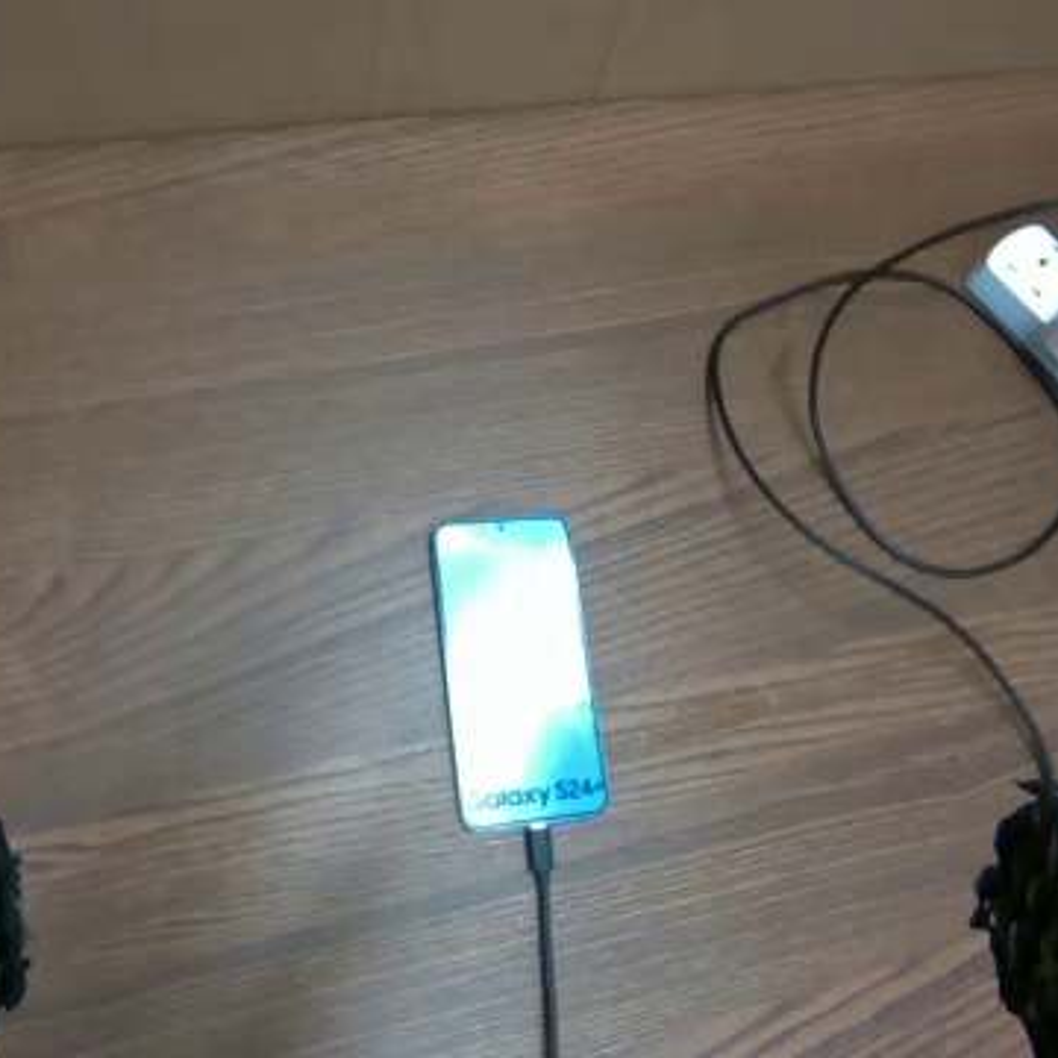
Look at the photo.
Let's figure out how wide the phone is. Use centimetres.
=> Roughly 7.4 cm.
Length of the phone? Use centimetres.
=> 15.4 cm end to end.
